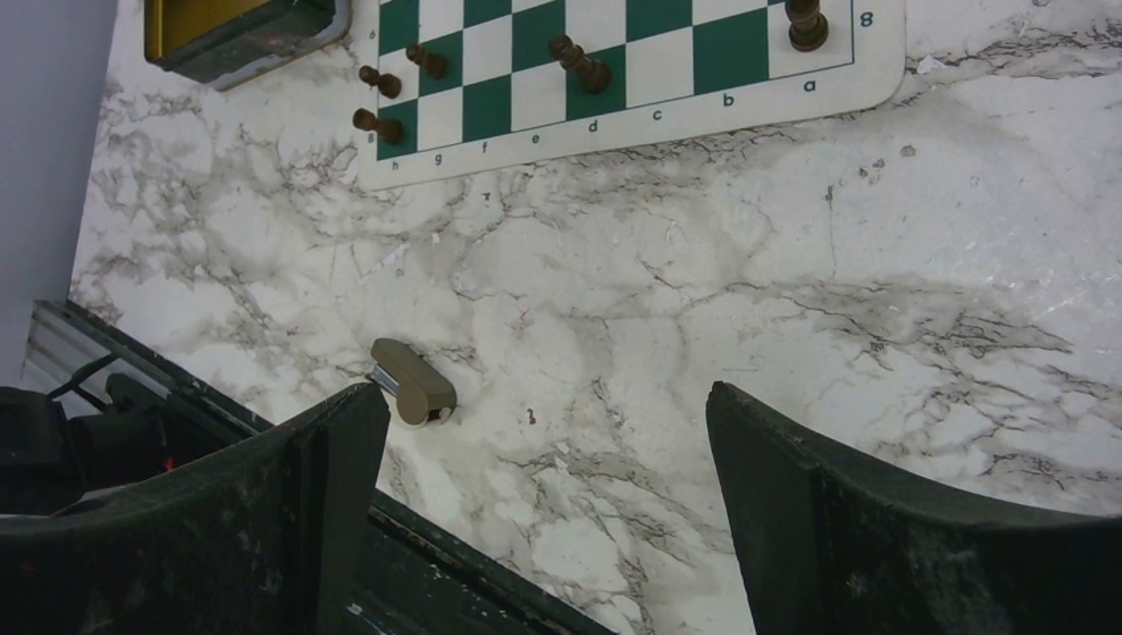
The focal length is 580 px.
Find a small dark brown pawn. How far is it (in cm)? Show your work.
Position in the image: (430, 60)
Endpoints: (406, 50), (444, 69)
Apparent size = √((444 − 406)² + (69 − 50)²) = 42 px
Real size ≈ 2.5 cm
Distance = focal length × real size / apparent size = 580 × 2.5 / 42 = 34.5 cm
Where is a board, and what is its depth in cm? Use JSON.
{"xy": [711, 72], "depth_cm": 29.0}
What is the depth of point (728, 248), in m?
0.286
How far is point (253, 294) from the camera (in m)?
0.464
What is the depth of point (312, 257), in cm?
43.0
